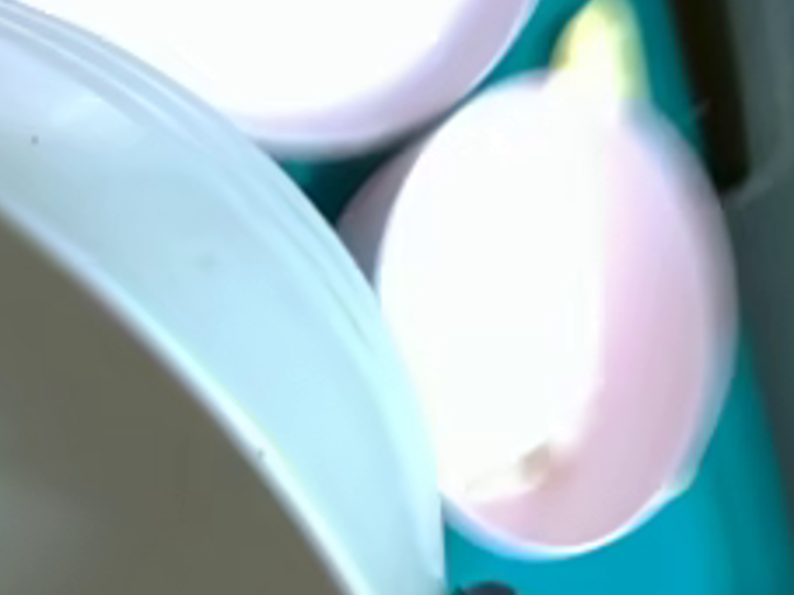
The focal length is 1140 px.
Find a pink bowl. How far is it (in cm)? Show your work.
Location: (533, 229)
Opposite edges: (482, 97), (642, 515)
Span in pixels = sqrt((642 - 482)**2 + (515 - 97)**2) = 448 px
Actual span ~ 12.1 cm
Depth = focal length * actual span / span in pixels = 1140 * 12.1 / 448 = 30.8 cm
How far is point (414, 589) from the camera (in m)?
0.08
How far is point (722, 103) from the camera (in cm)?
39.1
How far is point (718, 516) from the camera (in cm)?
38.2
